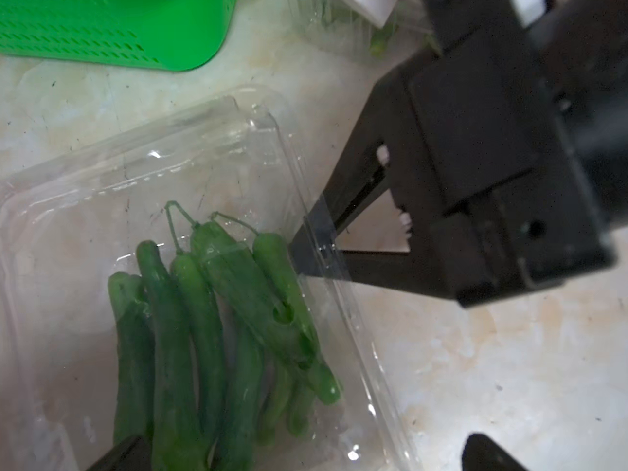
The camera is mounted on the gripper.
Imagine arms parked at each side of the frame. Which arm, left or right, would need to stretch more to reach the container near (56,224)?
Right
Would shoving the container near (56,224) rightward bring it closer to the middle of the picture?
Yes
